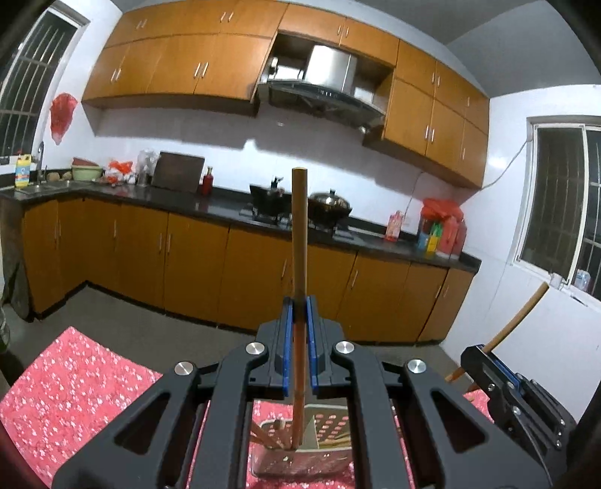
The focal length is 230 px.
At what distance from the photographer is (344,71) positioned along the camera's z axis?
129.3cm

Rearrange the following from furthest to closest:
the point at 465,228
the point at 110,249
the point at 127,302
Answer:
the point at 465,228 > the point at 127,302 > the point at 110,249

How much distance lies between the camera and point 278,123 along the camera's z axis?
1.636 m

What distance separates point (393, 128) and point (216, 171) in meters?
1.355

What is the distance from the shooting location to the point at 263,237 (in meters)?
1.266

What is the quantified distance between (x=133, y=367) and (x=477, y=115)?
8.611 ft

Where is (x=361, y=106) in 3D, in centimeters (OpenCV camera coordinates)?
(39.0, -87.4, 125.2)

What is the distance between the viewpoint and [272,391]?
0.064m

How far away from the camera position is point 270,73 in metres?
1.476

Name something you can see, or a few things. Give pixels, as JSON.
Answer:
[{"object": "perforated metal holder", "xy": [301, 457]}, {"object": "red floral tablecloth", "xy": [75, 388]}]

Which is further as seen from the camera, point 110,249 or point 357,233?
point 357,233

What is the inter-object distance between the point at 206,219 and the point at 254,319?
681 millimetres

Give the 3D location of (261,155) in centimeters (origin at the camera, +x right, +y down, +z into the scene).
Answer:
(-29.4, -68.7, 168.2)

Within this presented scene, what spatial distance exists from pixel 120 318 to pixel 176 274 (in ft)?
1.735

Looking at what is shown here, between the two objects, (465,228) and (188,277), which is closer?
(188,277)

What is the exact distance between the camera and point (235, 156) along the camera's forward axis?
1659mm

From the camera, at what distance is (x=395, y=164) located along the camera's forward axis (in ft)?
5.956

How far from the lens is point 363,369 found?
63 millimetres
